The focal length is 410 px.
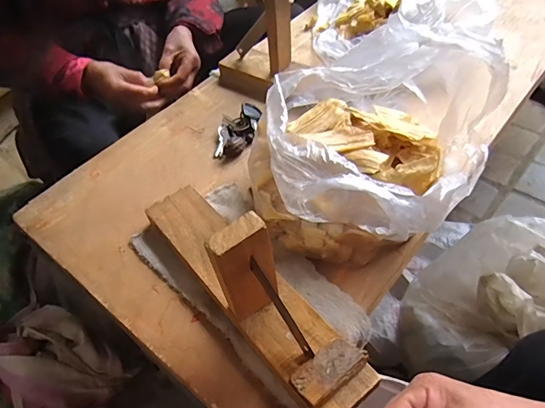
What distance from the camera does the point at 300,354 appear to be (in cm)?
32.2

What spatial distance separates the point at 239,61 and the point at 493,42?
0.382 metres

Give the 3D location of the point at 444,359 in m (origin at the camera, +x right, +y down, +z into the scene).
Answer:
(0.260, 0.237, 0.623)

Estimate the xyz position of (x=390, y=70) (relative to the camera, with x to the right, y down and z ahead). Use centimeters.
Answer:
(11.2, -12.8, 40.8)

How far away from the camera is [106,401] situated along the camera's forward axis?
72.5 centimetres

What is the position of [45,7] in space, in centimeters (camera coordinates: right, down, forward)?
(-38.3, -33.0, 69.4)

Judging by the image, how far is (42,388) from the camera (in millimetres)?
671

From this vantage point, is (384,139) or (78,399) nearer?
(384,139)

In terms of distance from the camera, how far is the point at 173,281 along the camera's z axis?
396mm

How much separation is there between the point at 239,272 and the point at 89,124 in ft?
1.412

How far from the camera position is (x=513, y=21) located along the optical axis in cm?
72.5

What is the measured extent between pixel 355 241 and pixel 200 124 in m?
0.291

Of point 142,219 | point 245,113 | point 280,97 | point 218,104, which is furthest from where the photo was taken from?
point 218,104

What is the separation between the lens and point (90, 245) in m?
0.437

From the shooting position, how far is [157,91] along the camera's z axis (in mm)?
704

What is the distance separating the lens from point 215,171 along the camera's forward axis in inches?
19.83

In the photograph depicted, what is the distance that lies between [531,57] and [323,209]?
0.481 metres

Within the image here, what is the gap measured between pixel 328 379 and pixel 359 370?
1.03 inches

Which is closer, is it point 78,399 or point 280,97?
point 280,97

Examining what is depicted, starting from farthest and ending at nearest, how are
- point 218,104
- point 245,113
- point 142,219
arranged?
point 218,104 → point 245,113 → point 142,219

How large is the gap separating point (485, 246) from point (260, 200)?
422mm

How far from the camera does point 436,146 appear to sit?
1.427 ft

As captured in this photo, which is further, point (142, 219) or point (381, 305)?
point (381, 305)
